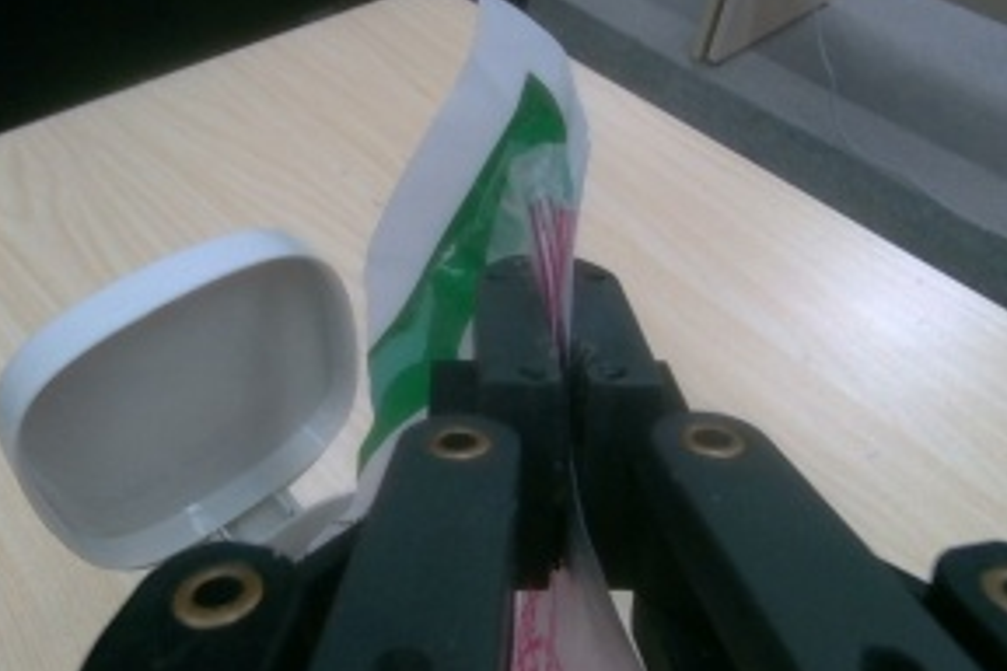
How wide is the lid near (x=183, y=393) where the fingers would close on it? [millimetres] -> around 75 millimetres
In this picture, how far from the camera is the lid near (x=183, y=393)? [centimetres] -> around 16.1 centimetres
